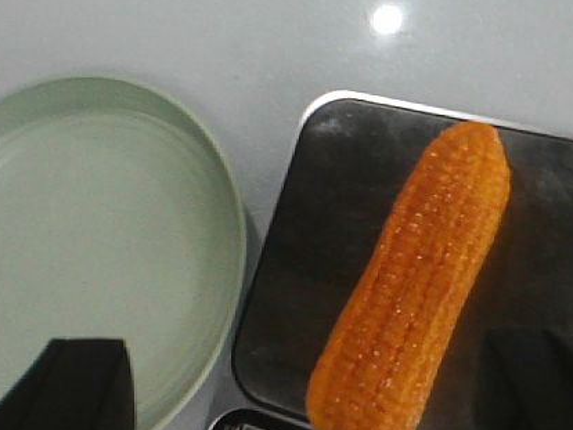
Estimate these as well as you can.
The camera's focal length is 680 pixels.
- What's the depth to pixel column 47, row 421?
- roughly 0.090 m
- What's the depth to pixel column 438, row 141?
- roughly 0.270 m
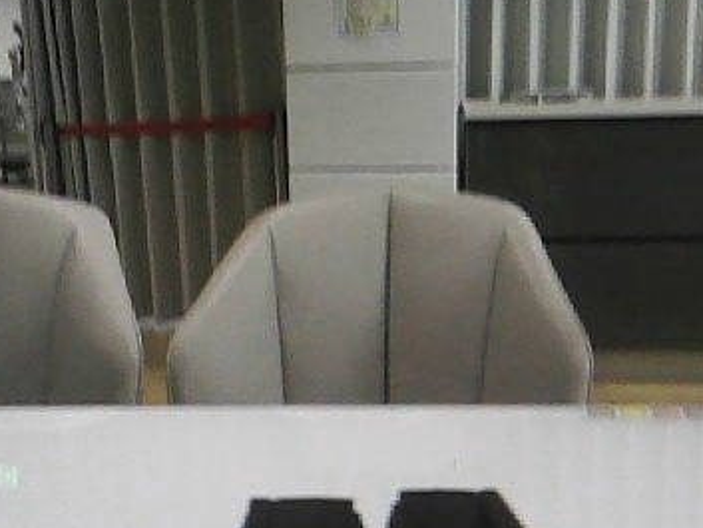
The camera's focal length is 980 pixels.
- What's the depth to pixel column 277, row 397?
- roughly 1.165 m
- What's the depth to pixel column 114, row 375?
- roughly 1.096 m
